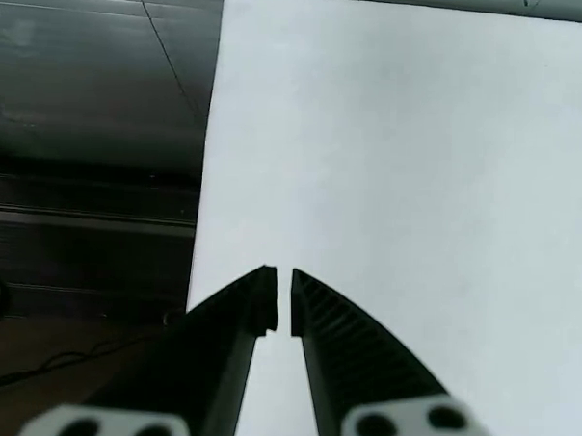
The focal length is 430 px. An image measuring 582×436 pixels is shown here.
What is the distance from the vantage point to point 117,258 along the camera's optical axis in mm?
1023

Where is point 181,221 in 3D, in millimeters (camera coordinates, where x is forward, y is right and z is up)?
(1041, -260, -9)

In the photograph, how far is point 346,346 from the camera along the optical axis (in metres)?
0.100

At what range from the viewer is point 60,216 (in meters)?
1.035

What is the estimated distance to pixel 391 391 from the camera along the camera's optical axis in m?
0.085

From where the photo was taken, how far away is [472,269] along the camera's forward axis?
288mm

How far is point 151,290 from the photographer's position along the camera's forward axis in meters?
1.016

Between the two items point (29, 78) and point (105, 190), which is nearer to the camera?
point (29, 78)

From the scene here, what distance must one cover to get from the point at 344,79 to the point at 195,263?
0.536ft

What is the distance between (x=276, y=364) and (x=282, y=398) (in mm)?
21

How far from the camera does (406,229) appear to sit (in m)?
0.291

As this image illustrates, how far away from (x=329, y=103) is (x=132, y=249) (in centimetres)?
84.0

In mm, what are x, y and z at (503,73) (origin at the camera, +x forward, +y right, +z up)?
(311, 153, 104)

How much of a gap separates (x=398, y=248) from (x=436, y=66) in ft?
0.440

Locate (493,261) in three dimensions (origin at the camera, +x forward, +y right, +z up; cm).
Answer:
(28.9, 13.5, -2.9)

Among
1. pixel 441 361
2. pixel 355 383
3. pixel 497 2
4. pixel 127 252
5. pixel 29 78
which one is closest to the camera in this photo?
pixel 355 383

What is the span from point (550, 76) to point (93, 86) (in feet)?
1.709

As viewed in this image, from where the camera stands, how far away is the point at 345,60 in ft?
1.012

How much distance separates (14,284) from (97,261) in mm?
193

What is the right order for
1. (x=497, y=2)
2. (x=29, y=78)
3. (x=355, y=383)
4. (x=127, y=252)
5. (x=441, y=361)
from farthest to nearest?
(x=127, y=252) → (x=29, y=78) → (x=497, y=2) → (x=441, y=361) → (x=355, y=383)

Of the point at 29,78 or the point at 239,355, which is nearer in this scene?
the point at 239,355

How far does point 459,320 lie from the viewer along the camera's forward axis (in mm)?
282

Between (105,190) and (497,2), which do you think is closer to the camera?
(497,2)
